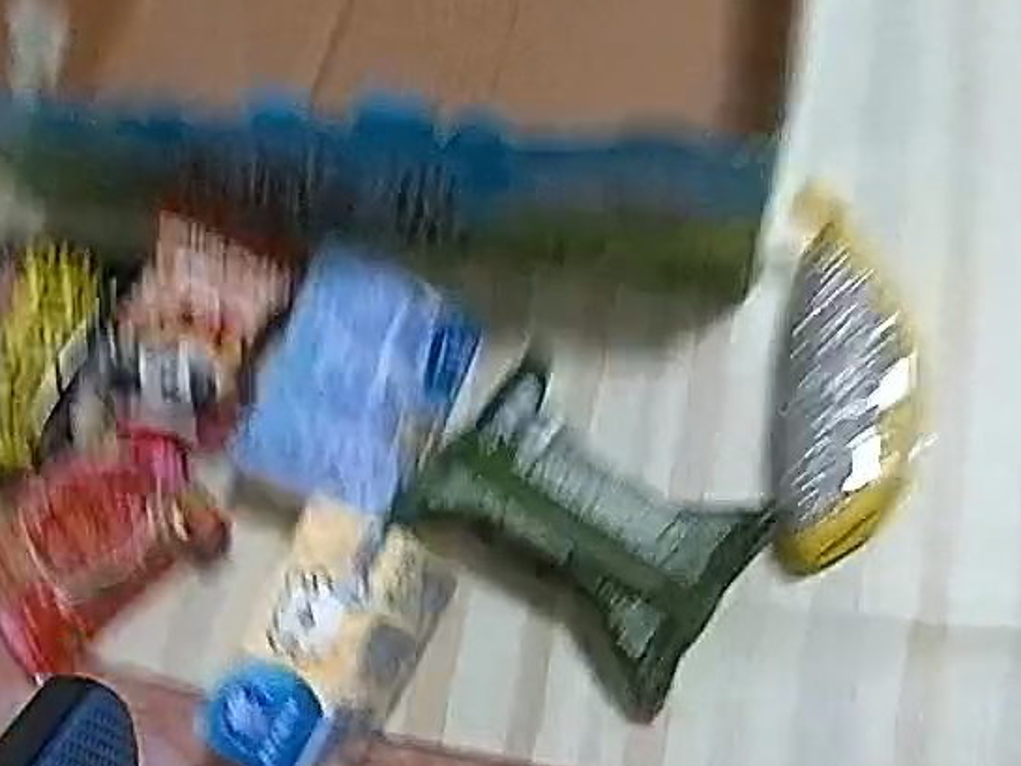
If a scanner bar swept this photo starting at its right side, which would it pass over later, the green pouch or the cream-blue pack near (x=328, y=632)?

the cream-blue pack

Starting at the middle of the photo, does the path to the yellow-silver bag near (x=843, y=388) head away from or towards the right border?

towards

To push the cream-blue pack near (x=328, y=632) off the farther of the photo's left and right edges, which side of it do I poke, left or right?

left

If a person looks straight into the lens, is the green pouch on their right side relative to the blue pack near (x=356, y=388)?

no

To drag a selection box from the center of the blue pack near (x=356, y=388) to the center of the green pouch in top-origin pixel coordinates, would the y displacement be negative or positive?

positive

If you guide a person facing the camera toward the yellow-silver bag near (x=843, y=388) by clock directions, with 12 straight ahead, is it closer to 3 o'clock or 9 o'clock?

9 o'clock

